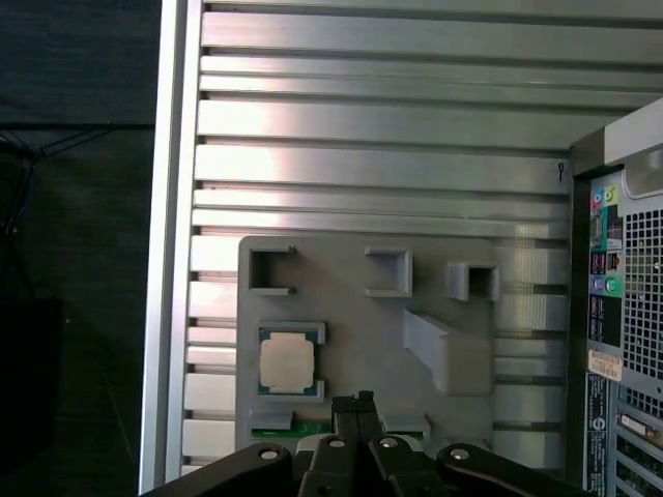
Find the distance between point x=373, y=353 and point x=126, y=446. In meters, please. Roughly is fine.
1.16m
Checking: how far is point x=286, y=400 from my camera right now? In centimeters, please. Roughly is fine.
33cm
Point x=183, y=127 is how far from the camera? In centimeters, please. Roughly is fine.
36cm
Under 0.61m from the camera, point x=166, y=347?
yes
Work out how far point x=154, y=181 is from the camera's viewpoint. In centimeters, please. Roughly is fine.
36cm
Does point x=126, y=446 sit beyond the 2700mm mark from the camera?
no
